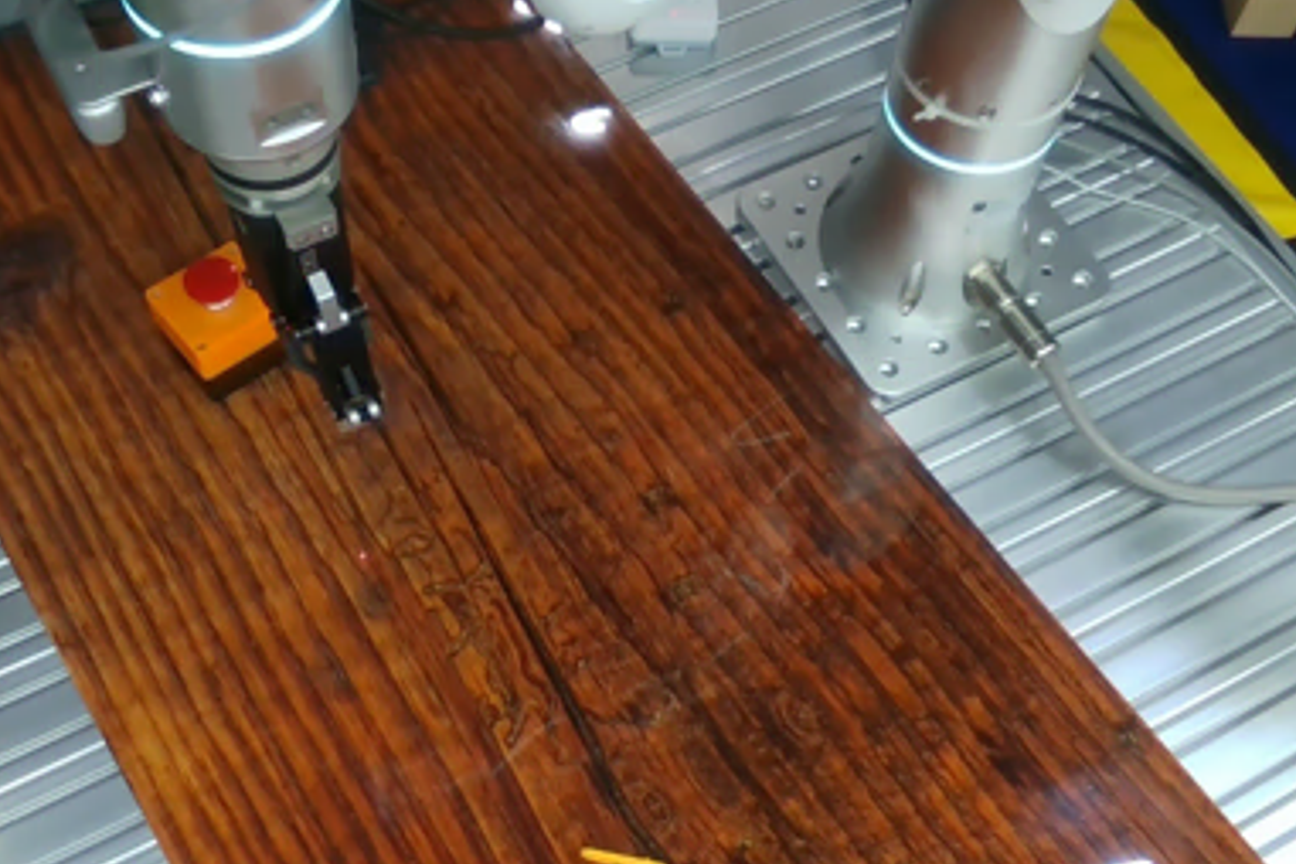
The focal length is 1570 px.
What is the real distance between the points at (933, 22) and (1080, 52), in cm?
9.4
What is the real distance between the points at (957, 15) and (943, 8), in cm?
1.3
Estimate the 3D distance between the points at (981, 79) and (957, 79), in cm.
1.7
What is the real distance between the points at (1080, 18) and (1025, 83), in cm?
5.4
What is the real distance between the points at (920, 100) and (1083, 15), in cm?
12.5
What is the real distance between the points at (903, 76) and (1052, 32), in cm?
12.3
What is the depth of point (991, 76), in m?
1.00
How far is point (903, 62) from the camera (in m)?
1.06
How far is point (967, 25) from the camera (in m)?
0.98
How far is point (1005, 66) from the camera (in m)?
0.99
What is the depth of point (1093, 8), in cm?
96.0
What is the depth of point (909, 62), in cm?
105.0
